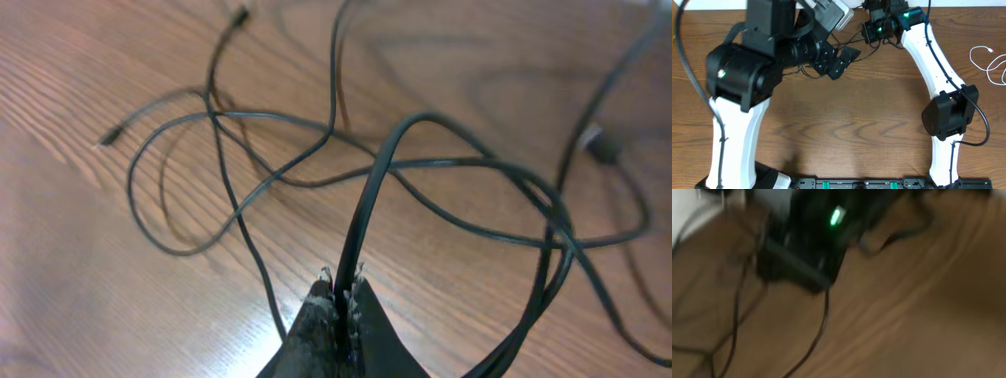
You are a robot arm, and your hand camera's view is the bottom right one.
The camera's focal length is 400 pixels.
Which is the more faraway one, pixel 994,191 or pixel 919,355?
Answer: pixel 919,355
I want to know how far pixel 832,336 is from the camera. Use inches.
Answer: 22.6
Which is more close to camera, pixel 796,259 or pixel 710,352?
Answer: pixel 796,259
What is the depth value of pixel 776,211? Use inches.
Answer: 12.6
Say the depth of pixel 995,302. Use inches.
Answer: 22.9
